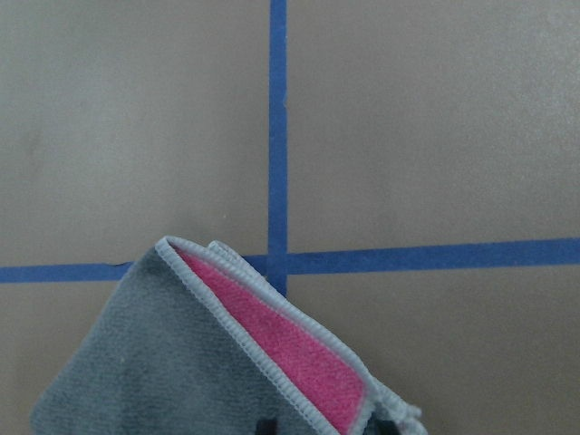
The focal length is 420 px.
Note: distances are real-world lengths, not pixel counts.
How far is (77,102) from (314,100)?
0.166 meters

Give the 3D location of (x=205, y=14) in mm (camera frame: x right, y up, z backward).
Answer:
(-52, 123, -256)

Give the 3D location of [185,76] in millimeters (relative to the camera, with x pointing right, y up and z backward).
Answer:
(-62, 83, -249)

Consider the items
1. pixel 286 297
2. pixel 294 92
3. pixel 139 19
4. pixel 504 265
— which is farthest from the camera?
pixel 139 19

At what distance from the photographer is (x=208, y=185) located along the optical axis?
0.735ft

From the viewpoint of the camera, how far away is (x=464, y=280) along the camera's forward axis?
0.169 metres

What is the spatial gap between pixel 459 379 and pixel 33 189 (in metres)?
0.269

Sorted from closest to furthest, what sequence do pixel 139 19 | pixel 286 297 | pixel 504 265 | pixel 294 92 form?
pixel 504 265
pixel 286 297
pixel 294 92
pixel 139 19

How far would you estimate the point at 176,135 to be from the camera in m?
0.240

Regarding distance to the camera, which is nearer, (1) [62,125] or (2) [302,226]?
(2) [302,226]

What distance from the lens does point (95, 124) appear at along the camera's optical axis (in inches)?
10.46

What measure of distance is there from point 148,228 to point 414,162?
0.144 metres

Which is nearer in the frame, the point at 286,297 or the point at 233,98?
the point at 286,297

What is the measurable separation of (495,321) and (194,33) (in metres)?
0.226

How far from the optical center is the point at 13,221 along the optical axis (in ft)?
0.885

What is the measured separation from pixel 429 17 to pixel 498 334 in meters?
0.150

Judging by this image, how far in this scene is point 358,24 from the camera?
0.713 feet

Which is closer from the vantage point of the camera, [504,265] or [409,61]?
[504,265]

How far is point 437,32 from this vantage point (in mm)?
201

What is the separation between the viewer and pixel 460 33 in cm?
19.6

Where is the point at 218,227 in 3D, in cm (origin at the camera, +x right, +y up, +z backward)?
(-3.7, -0.6, -21.5)

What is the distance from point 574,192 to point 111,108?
25.3 cm

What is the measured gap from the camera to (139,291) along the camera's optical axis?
0.196 meters
